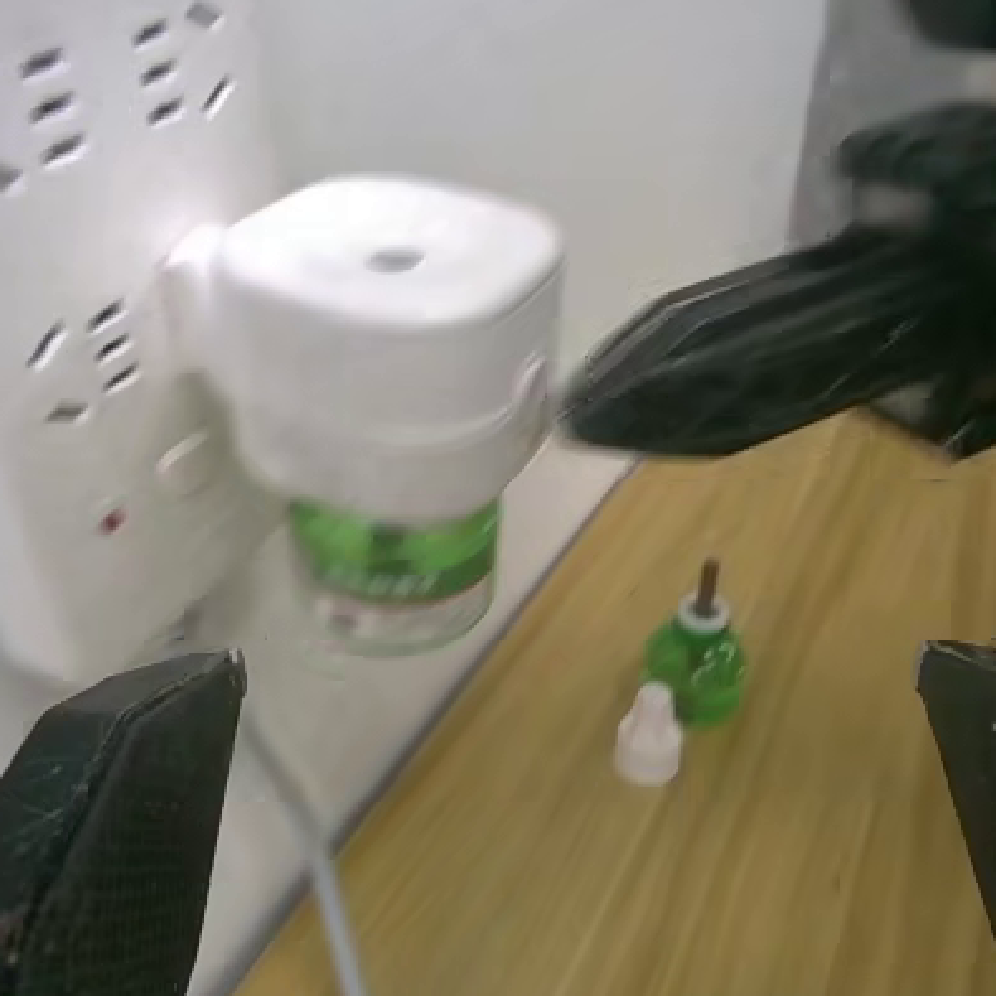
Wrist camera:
width (the small white cap near column 649, row 732): 0.024 metres
